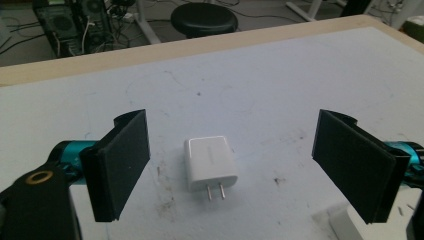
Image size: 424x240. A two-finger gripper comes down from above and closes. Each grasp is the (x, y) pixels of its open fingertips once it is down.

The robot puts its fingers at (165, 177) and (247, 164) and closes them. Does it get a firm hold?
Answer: Yes

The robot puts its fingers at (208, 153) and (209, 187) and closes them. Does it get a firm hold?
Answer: No

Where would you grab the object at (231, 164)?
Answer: [[175, 175], [240, 167]]

